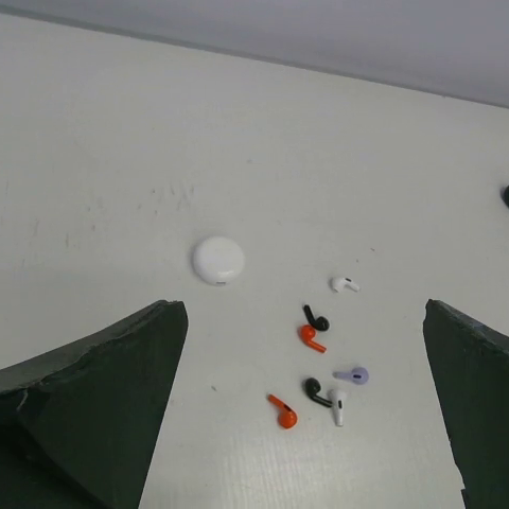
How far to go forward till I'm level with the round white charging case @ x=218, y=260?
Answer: 17.4 centimetres.
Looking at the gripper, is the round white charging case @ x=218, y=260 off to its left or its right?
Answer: Left.
